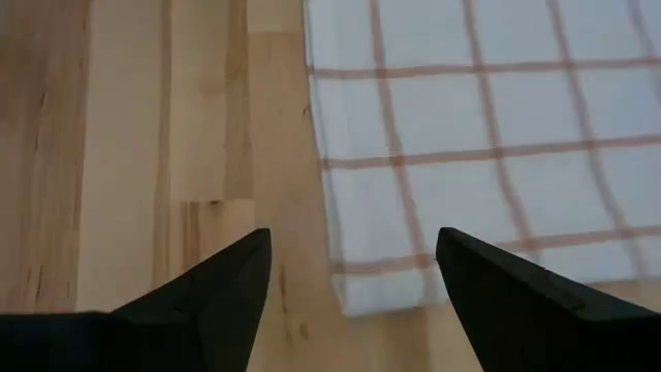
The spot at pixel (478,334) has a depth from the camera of 83 mm.
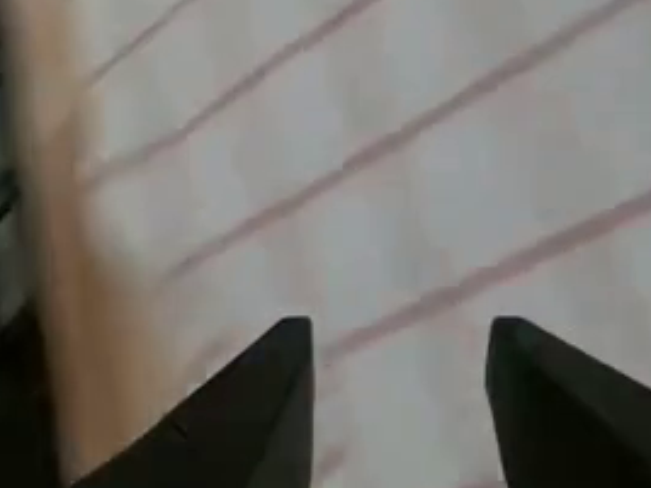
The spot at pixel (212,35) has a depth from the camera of 383 mm.
